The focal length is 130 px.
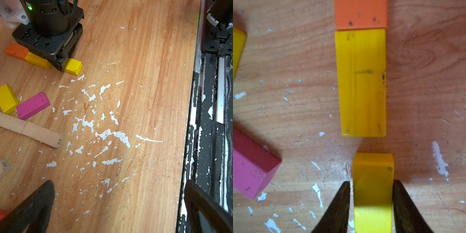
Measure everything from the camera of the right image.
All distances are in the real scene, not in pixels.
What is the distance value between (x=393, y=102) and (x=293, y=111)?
0.077 metres

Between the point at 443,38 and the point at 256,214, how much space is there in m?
0.208

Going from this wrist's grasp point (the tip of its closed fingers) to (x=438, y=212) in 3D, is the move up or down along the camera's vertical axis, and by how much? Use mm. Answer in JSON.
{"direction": "down", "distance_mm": 26}

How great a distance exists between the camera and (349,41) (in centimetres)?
7.5

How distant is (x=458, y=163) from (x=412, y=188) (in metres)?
0.040

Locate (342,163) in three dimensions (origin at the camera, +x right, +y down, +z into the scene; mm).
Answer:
(-4, 35, 109)

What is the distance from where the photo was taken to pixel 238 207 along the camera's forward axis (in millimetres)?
145

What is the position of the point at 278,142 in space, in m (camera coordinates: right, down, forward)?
(-0.057, 0.020, 0.119)

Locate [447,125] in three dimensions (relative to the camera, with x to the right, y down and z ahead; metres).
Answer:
(0.070, 0.006, 0.083)

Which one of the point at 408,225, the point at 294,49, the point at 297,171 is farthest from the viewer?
the point at 297,171

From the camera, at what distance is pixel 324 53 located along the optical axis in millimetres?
95

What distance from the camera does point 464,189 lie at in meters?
0.089

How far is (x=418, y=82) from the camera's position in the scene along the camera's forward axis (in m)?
0.082

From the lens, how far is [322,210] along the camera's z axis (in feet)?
0.406

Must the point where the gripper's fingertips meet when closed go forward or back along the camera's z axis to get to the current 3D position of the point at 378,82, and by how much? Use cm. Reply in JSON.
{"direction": "back", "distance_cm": 1.9}

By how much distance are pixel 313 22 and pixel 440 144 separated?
0.120m

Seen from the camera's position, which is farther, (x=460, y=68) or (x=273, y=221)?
(x=273, y=221)

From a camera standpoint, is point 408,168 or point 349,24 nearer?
point 349,24

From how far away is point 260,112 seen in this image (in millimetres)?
117

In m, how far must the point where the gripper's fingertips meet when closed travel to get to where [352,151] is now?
0.029

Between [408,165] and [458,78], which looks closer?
[458,78]

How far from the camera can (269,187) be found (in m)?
0.132

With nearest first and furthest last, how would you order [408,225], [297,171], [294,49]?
[408,225] < [294,49] < [297,171]

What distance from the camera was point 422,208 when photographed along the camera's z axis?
0.331 feet

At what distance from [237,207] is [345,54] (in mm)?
166

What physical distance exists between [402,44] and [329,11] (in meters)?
0.052

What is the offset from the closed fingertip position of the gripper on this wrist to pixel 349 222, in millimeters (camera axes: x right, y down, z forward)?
(-16, 39, 25)
